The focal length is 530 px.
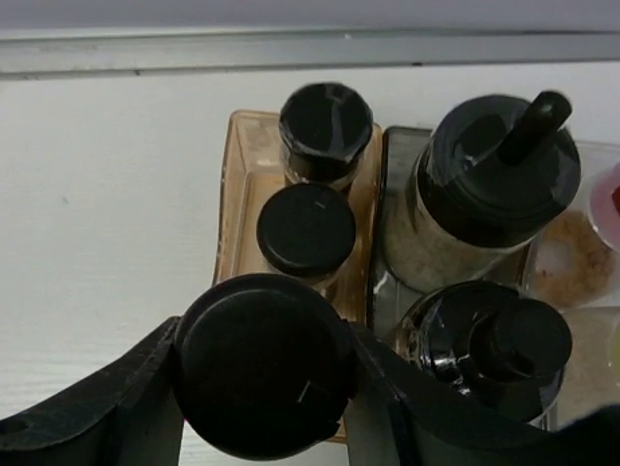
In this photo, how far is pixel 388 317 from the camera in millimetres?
285

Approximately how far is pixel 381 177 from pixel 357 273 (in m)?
0.050

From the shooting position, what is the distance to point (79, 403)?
8.1 centimetres

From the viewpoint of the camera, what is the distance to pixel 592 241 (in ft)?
1.059

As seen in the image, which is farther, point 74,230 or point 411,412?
point 74,230

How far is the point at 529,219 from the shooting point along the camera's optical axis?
0.216 metres

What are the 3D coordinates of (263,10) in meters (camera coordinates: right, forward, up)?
(-0.033, 0.371, 0.155)

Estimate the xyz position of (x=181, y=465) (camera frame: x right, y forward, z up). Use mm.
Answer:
(-70, 279, -127)

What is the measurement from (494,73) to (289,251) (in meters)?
0.240

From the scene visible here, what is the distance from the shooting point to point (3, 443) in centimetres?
5.6

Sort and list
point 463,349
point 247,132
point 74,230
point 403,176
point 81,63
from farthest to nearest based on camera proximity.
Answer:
point 81,63 > point 74,230 > point 247,132 > point 403,176 > point 463,349

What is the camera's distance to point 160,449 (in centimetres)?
10.5

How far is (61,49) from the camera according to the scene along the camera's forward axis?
1.209 feet

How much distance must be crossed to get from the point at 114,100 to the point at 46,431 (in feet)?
1.057

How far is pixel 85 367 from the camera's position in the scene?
0.292 meters

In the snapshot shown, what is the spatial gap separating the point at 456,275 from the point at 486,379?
0.088 meters

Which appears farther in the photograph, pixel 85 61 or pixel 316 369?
pixel 85 61

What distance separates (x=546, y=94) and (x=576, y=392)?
0.484 ft

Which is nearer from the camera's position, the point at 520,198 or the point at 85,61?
the point at 520,198

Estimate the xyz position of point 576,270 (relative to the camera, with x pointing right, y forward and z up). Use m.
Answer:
(0.151, 0.313, -0.022)

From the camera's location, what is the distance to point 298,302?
124 mm

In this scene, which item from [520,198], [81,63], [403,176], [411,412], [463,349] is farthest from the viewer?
[81,63]

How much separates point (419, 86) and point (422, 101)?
12 mm
